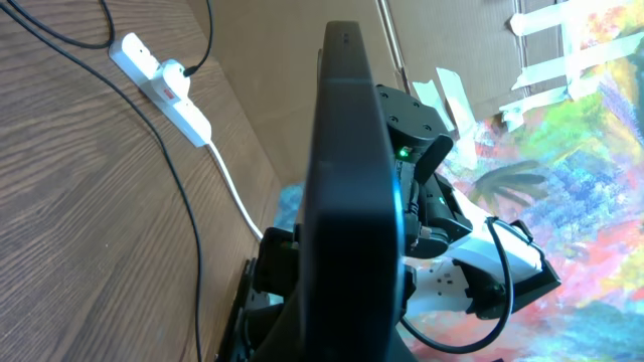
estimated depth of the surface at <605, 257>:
112 cm
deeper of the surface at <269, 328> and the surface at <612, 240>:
the surface at <612, 240>
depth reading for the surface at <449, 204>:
30 cm
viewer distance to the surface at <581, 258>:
113 cm
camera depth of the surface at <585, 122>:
92 cm
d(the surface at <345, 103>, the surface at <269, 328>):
47 cm
